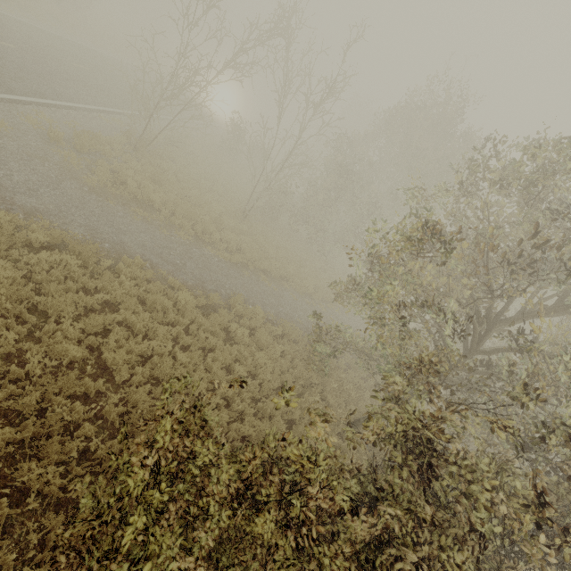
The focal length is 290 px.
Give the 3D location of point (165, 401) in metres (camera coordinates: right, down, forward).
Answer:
(-1.35, 1.31, 3.20)

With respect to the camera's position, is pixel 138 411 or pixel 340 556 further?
pixel 138 411

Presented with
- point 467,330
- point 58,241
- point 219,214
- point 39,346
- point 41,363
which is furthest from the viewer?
point 219,214

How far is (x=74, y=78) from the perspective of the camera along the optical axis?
15570mm

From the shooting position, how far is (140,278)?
30.0 ft

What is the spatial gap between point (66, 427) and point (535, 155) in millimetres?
11136

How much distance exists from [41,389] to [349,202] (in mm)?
18663

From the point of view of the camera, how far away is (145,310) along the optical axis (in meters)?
8.77

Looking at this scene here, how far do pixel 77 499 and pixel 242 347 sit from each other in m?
5.70

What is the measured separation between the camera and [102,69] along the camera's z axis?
768 inches

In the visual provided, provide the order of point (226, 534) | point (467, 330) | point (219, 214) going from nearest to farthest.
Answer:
1. point (226, 534)
2. point (467, 330)
3. point (219, 214)

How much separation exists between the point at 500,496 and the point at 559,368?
293 cm

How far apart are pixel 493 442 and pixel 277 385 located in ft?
20.6

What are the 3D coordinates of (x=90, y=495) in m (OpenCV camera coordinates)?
(-1.95, 2.10, 2.85)

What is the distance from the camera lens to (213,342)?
9.41 meters

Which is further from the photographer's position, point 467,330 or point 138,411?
point 467,330

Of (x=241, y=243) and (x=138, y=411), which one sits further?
(x=241, y=243)

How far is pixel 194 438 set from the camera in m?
4.01

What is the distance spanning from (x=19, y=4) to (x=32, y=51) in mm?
8241

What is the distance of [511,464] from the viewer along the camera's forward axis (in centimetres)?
480

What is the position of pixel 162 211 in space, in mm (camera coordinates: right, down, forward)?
(-5532, -3319, 12875)

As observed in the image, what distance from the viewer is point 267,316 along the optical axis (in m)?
13.1

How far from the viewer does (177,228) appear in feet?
43.0
